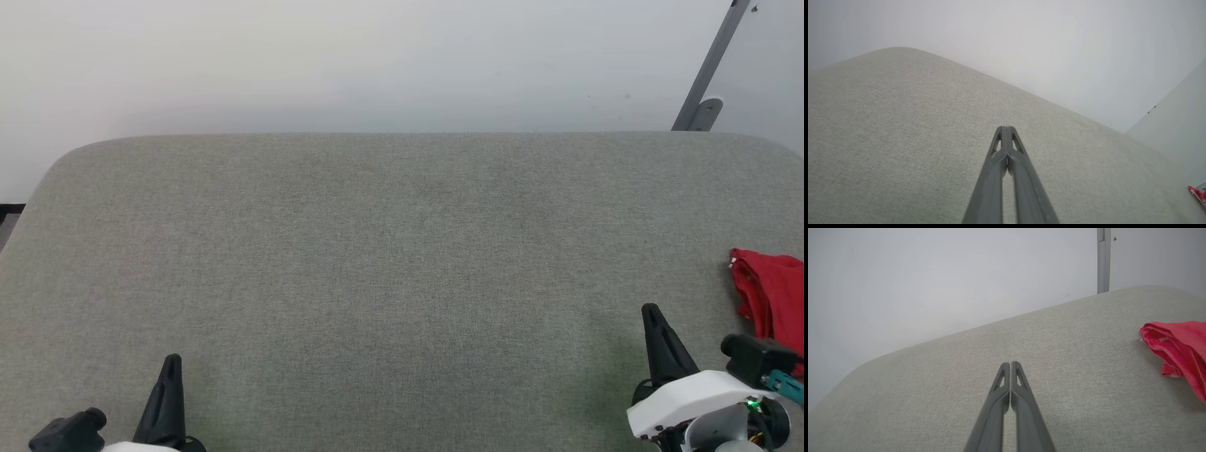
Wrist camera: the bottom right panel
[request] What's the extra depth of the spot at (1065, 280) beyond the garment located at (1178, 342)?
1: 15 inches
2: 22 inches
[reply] 1
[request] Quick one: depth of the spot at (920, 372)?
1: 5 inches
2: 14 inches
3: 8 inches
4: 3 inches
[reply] 2
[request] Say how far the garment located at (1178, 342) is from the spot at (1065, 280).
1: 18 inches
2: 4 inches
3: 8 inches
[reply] 1
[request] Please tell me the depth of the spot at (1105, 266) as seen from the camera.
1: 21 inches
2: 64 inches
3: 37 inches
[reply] 1
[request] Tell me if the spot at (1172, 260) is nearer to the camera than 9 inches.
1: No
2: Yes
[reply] 1
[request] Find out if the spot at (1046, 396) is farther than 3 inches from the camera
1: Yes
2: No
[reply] 1
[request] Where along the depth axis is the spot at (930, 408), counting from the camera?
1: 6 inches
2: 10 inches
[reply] 2
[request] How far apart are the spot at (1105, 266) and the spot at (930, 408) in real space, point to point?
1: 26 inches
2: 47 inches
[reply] 1
